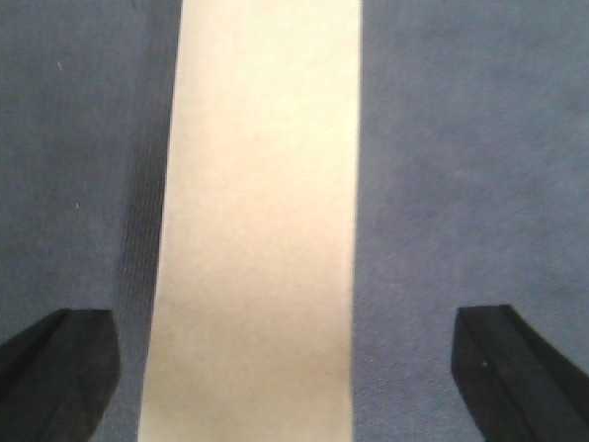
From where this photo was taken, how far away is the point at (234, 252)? about 13.3 centimetres
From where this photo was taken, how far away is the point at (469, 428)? about 29.1 centimetres
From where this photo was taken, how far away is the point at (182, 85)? about 14.0 centimetres
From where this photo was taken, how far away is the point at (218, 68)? about 14.2 centimetres
